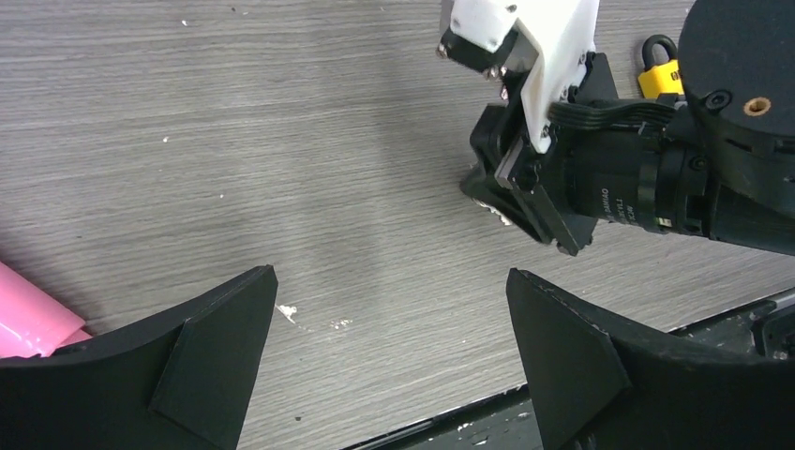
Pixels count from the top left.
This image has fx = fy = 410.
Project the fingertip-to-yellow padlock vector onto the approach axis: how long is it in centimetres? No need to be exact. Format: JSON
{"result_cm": 23}
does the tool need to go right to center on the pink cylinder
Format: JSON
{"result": false}
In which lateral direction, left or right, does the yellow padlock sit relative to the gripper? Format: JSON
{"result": "right"}
